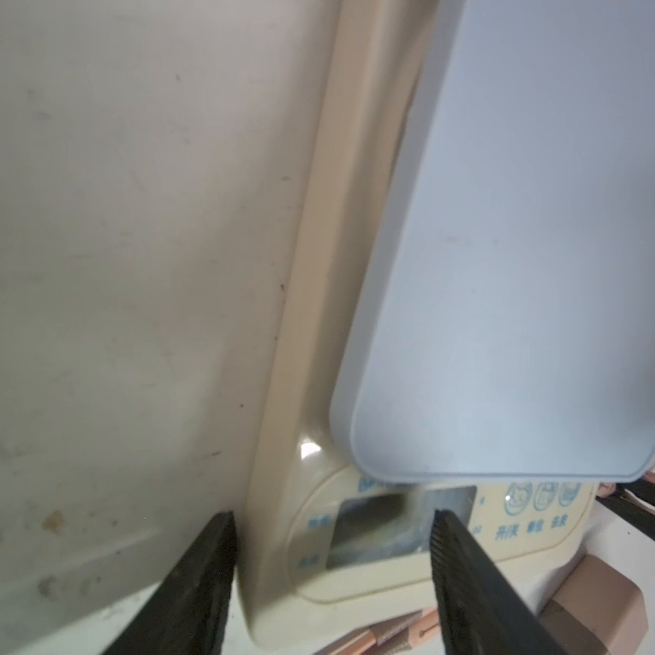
Question: The scale at pixel [335, 567] is the target. How far do I shift sideways and vertically to align in mm?
Answer: 1 left, 3 down

